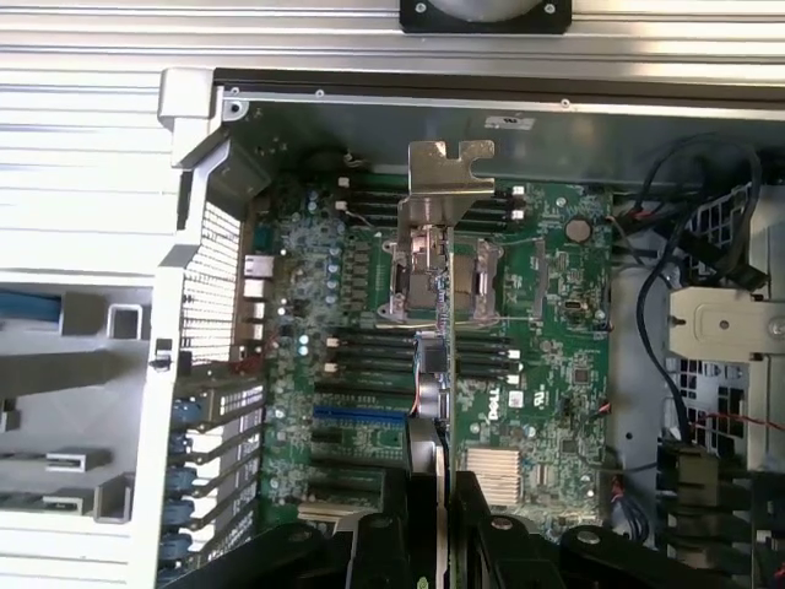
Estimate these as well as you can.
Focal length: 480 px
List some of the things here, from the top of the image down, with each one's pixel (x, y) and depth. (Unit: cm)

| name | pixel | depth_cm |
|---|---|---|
| black cable | [617, 250] | 40.7 |
| black cable | [681, 409] | 36.8 |

